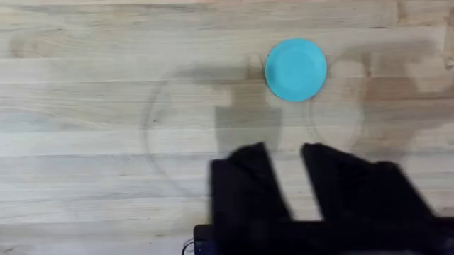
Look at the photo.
Looking at the picture, what's the actual width of the turquoise-blue plate?
1: 6 cm
2: 22 cm
3: 12 cm

3

